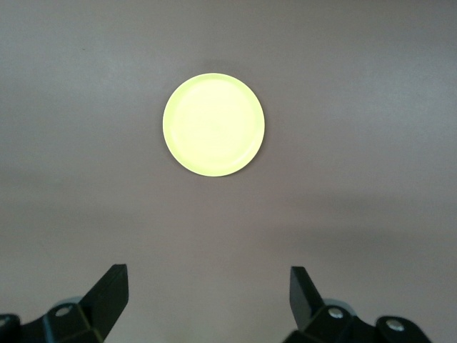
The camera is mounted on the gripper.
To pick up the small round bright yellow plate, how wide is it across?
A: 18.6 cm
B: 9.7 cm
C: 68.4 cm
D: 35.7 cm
A
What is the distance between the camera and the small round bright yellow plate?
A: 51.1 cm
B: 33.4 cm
A
